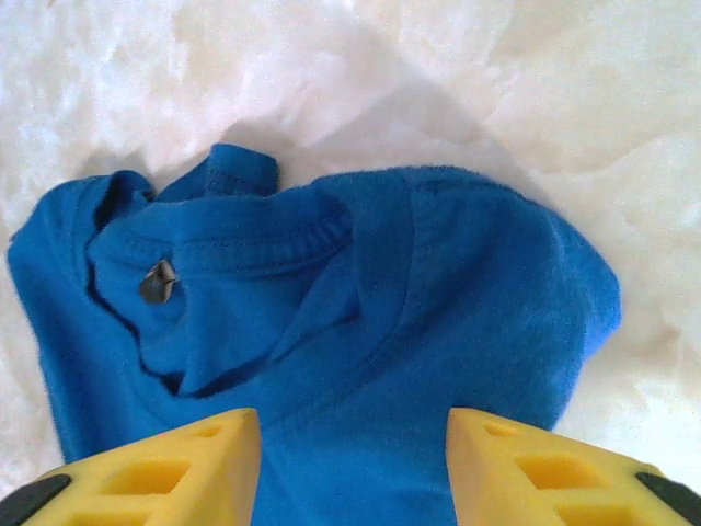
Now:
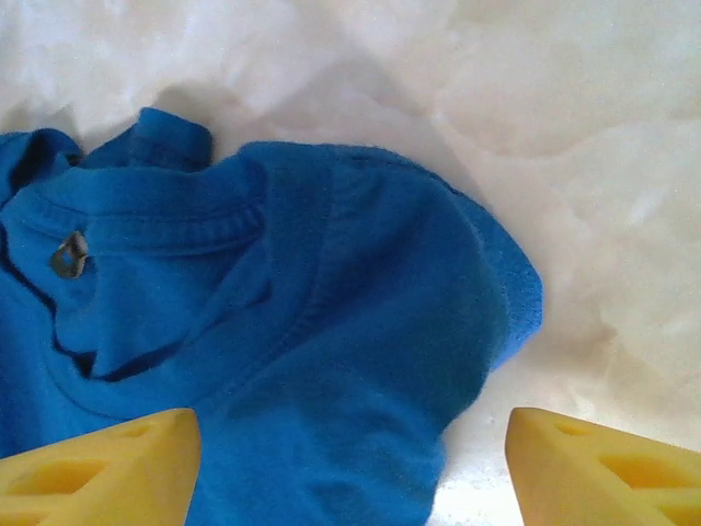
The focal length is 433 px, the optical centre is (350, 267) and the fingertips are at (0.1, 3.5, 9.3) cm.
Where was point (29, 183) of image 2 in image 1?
[110, 221]
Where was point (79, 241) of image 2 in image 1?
[165, 268]
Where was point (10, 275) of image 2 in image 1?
[97, 306]
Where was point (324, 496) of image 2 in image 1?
[414, 507]
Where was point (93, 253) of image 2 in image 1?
[179, 278]
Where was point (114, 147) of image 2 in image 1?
[185, 182]
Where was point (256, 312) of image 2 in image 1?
[344, 330]
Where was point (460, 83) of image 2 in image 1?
[504, 111]
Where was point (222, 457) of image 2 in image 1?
[312, 471]
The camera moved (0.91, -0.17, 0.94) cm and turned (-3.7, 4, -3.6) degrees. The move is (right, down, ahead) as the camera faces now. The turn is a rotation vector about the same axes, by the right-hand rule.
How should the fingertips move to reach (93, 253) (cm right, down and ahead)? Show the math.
Match in image 1: (179, 278)
Lens distortion: small
With the camera's turn undone = (179, 278) rotated by (3.7, -4, 3.6) degrees = (143, 238)
Parallax in x = 143 - 93 = 50 px
Pixels from centre = 143 - 350 = -207 px
Depth = (focal length * move right - pixels from centre * move ahead) / parallax = (433 * 0.91 - (-207) * 0.94) / 50 = (394.03 - (-194.58)) / 50 = 588.61 / 50 = 11.8 cm
Right of the camera = (x - centre x) * depth / focal length = (93 - 350) * 11.8 / 433 = -7.0 cm
Down from the camera = (y - centre y) * depth / focal length = (253 - 267) * 11.8 / 433 = -0.4 cm
From the fingertips = (right, down, depth) - fingertips = (-7.0, -0.4, 11.8) - (0.1, 3.5, 9.3) = (-7.1, -3.9, 2.5) cm
Between the fingers? no
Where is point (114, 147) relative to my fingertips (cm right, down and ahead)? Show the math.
Match in image 1: (185, 182)
Lens distortion: small
With the camera's turn undone = (185, 182) rotated by (3.7, -4, 3.6) degrees = (153, 138)
Parallax in x = 153 - 114 = 39 px
Pixels from centre = 153 - 350 = -197 px
Depth = (focal length * move right - pixels from centre * move ahead) / parallax = (433 * 0.91 - (-197) * 0.94) / 39 = (394.03 - (-185.18)) / 39 = 579.21 / 39 = 14.9 cm
Right of the camera ≈ -8.3 cm
Down from the camera ≈ -4.2 cm
From the fingertips = (right, down, depth) - fingertips = (-8.3, -4.2, 14.9) - (0.1, 3.5, 9.3) = (-8.4, -7.7, 5.6) cm
Between the fingers? no
